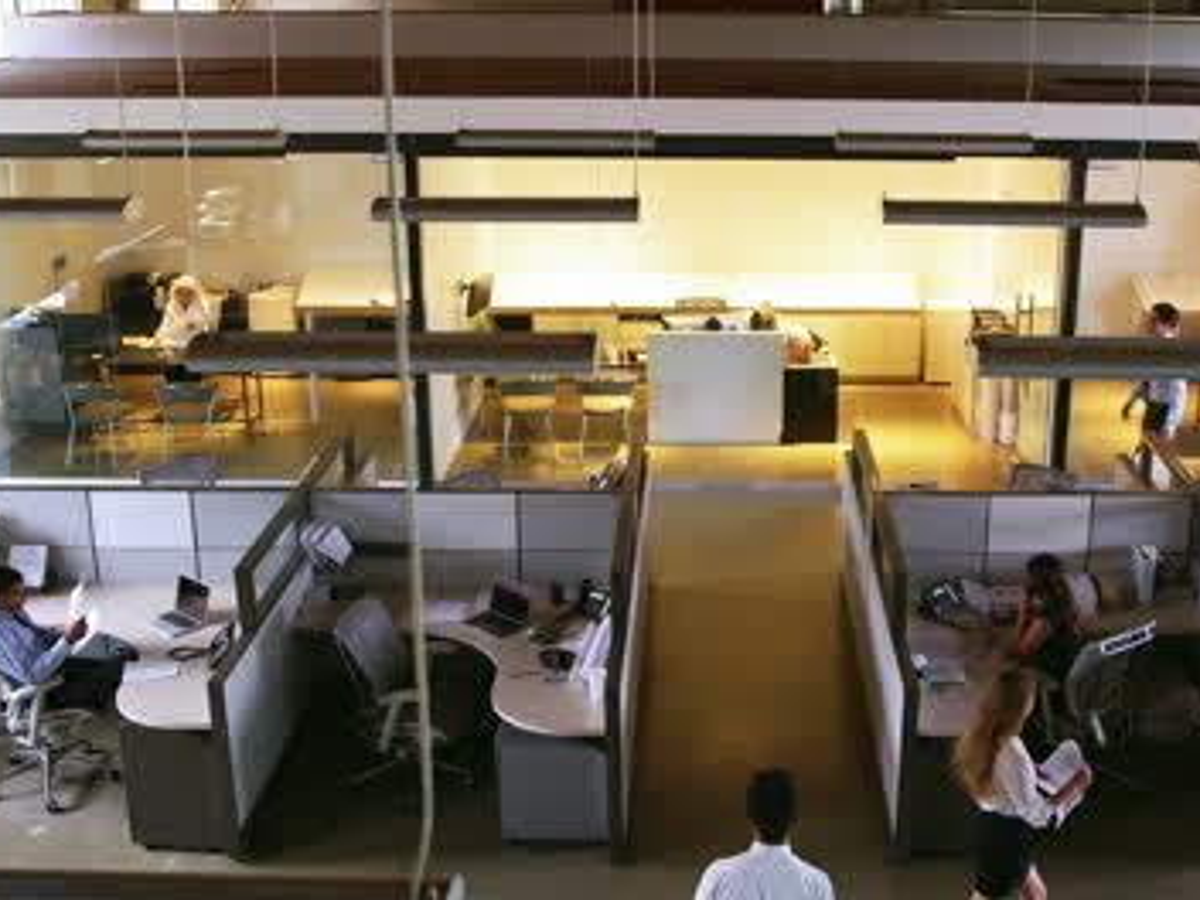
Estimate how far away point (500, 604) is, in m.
6.711
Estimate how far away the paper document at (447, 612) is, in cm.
677.5
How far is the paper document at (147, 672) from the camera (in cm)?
616.0
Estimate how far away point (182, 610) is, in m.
6.641
